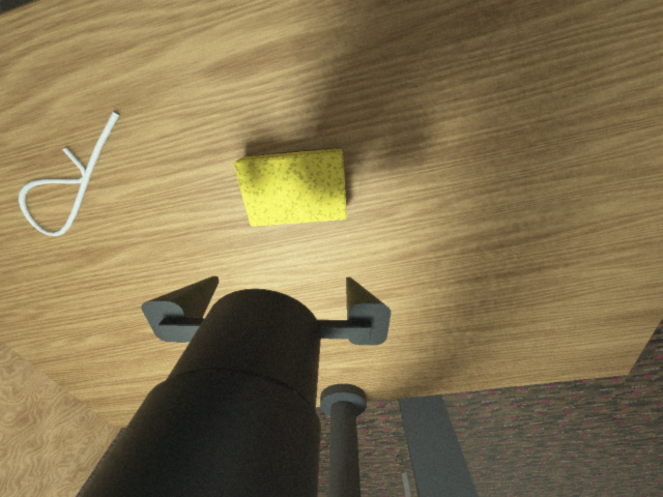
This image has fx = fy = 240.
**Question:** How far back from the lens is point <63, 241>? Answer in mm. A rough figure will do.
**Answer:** About 316 mm

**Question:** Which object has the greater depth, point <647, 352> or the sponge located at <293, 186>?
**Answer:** Point <647, 352>

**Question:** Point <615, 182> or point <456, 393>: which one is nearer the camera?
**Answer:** Point <615, 182>

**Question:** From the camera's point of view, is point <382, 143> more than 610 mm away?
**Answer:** No

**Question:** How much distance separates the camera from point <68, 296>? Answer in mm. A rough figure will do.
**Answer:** About 363 mm

